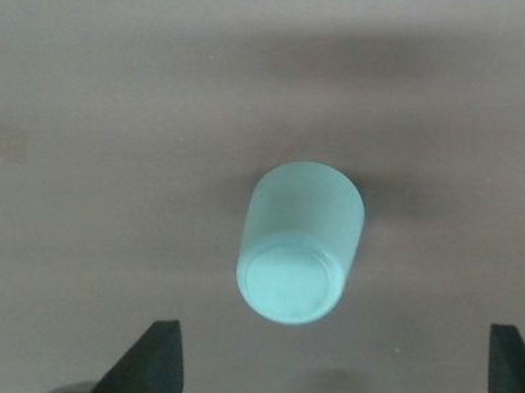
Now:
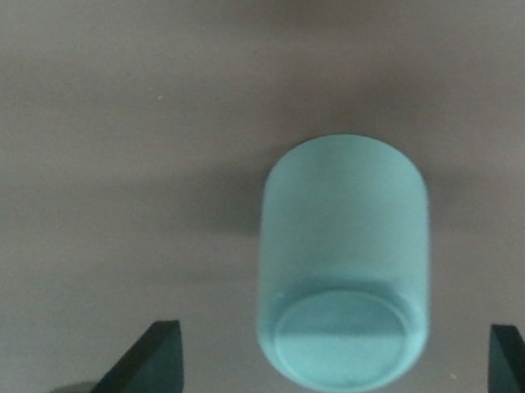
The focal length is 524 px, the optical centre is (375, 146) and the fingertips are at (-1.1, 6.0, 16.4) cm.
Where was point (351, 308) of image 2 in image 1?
[294, 259]
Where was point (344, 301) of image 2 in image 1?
[289, 255]
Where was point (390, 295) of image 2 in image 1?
[321, 254]
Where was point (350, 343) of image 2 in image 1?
[294, 283]
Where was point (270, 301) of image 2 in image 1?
[244, 256]
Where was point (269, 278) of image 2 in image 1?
[245, 245]
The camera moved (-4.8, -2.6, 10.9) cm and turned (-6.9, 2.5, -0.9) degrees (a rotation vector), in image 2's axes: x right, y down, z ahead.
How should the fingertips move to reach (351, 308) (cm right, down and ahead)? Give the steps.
In image 1: (294, 259)
Lens distortion: small
Corrected for the turn = (294, 259) rotated by (6.9, -2.5, 0.9) degrees = (271, 193)
Disparity in y = 193 - 308 = -115 px
Pixels from centre = 193 - 146 = 47 px
Depth = (focal length * move down - pixels from centre * move ahead) / disparity = (524 * (-2.6) - 47 * 10.9) / (-115) = (-1362.4 - 512.3) / (-115) = -1874.7 / (-115) = 16.3 cm
Right of the camera = (x - centre x) * depth / focal length = (351 - 375) * 16.3 / 524 = -0.7 cm
Down from the camera = (y - centre y) * depth / focal length = (308 - 146) * 16.3 / 524 = 5.0 cm
Offset = (right, down, depth) - fingertips = (-0.7, 5.0, 16.3) - (-1.1, 6.0, 16.4) = (0.4, -1.0, -0.1) cm
Would the fingertips close on that exact spot? yes
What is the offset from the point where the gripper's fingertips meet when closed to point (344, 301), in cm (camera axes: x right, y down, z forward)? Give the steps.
In image 1: (289, 255)
Lens distortion: small
Corrected for the turn = (289, 255) rotated by (6.9, -2.5, 0.9) degrees = (266, 190)
Disparity in y = 190 - 301 = -111 px
Pixels from centre = 190 - 146 = 44 px
Depth = (focal length * move down - pixels from centre * move ahead) / disparity = (524 * (-2.6) - 44 * 10.9) / (-111) = (-1362.4 - 479.6) / (-111) = -1842 / (-111) = 16.6 cm
Right of the camera = (x - centre x) * depth / focal length = (344 - 375) * 16.6 / 524 = -1.0 cm
Down from the camera = (y - centre y) * depth / focal length = (301 - 146) * 16.6 / 524 = 4.9 cm
Offset = (right, down, depth) - fingertips = (-1.0, 4.9, 16.6) - (-1.1, 6.0, 16.4) = (0.1, -1.1, 0.2) cm
Would the fingertips close on that exact spot? maybe
